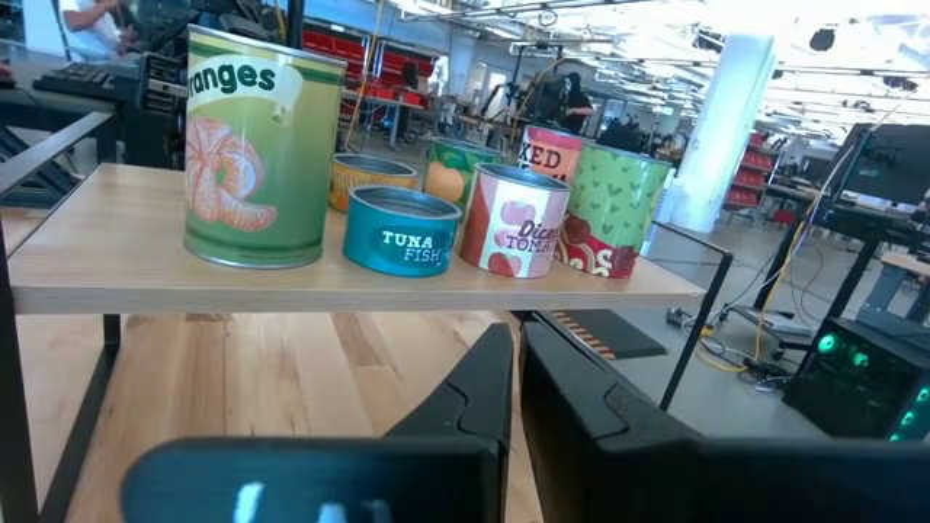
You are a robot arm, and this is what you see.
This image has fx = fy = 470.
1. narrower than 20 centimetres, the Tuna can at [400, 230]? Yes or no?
Yes.
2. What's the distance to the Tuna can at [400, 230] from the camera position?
Maybe 26.2 centimetres.
